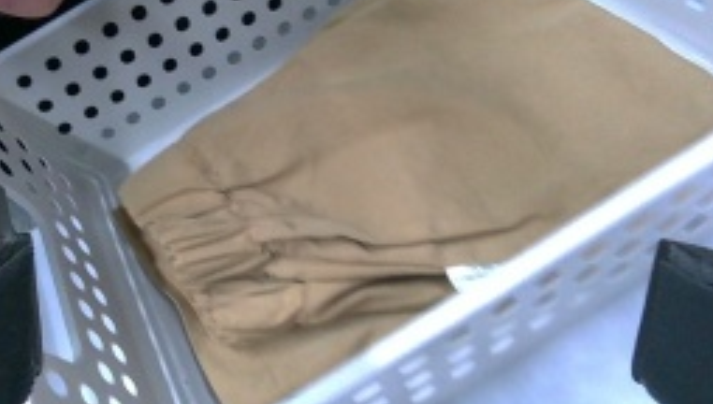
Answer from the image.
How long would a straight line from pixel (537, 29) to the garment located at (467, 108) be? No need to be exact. That's roughly 6 centimeters.
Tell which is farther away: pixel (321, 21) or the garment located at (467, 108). Pixel (321, 21).
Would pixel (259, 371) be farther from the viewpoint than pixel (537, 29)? no
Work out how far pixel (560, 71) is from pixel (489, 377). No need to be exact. 13 centimeters
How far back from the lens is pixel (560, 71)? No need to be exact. Pixel (560, 71) sits about 27 centimeters away.
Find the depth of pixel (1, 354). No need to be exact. Approximately 7 centimeters.
